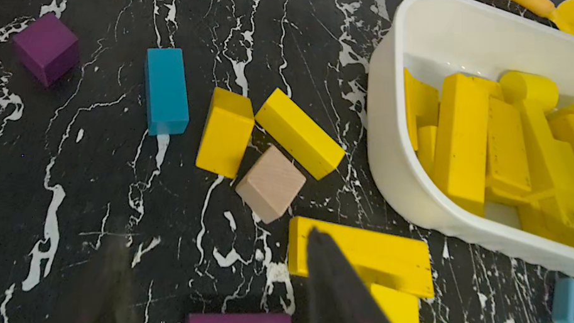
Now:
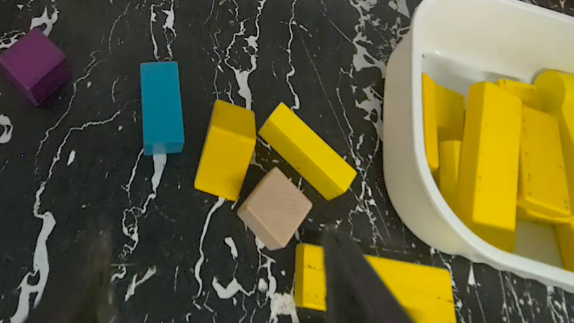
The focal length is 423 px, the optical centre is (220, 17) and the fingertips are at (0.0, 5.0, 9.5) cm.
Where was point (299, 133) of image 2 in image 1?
[294, 115]
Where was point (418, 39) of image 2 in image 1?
[400, 36]
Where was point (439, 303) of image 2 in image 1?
[418, 270]
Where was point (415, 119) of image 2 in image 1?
[398, 106]
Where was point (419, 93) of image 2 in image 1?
[401, 84]
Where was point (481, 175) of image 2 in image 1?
[454, 154]
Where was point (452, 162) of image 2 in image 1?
[429, 144]
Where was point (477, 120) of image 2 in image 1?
[450, 107]
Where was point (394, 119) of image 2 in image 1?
[377, 108]
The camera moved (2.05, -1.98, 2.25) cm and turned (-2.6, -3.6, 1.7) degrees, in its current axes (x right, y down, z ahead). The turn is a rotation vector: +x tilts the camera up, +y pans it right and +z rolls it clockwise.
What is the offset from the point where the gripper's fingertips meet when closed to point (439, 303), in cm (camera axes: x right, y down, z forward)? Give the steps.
Same point in image 1: (418, 270)
Lens distortion: small
With the camera's turn undone = (418, 270) rotated by (2.6, 3.6, -1.7) degrees = (453, 246)
Parallax in y = 246 - 303 = -57 px
Pixels from centre = 246 - 17 = 229 px
Depth = (focal length * move down - pixels from centre * move ahead) / parallax = (423 * (-1.98) - 229 * 2.25) / (-57) = (-837.54 - 515.25) / (-57) = -1352.79 / (-57) = 23.7 cm
Right of the camera: about 12.3 cm
Down from the camera: about 15.1 cm
Offset = (right, down, depth) - fingertips = (12.3, 15.1, 23.7) - (0.0, 5.0, 9.5) = (12.3, 10.1, 14.2) cm
If I closed now, would that point be between the fingertips? no
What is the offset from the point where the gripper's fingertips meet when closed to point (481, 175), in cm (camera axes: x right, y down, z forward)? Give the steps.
Same point in image 1: (454, 154)
Lens distortion: small
With the camera's turn undone = (454, 154) rotated by (2.6, 3.6, -1.7) degrees = (490, 130)
Parallax in y = 130 - 175 = -45 px
Pixels from centre = 130 - 17 = 113 px
Depth = (focal length * move down - pixels from centre * move ahead) / parallax = (423 * (-1.98) - 113 * 2.25) / (-45) = (-837.54 - 254.25) / (-45) = -1091.79 / (-45) = 24.3 cm
Right of the camera: about 15.1 cm
Down from the camera: about 8.5 cm
Offset = (right, down, depth) - fingertips = (15.1, 8.5, 24.3) - (0.0, 5.0, 9.5) = (15.1, 3.5, 14.8) cm
If I closed now, would that point be between the fingertips? no
